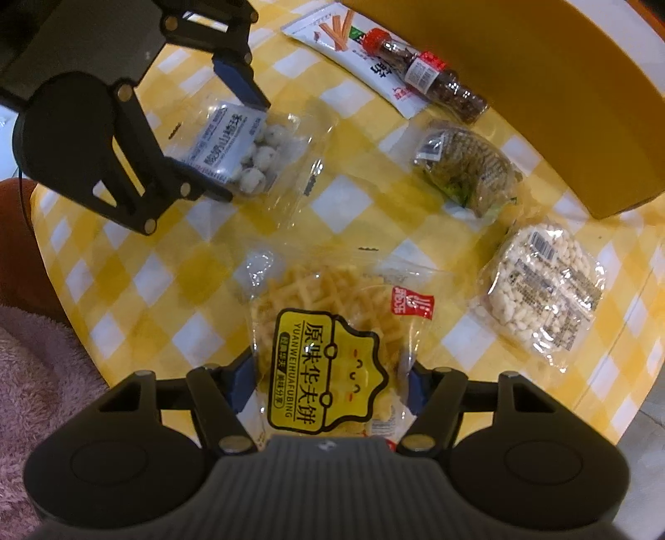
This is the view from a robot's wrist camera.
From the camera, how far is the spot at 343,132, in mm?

184

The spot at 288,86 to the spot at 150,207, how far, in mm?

140

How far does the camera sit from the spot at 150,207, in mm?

113

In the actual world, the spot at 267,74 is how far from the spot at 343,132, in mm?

82

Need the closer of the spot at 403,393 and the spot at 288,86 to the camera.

spot at 403,393

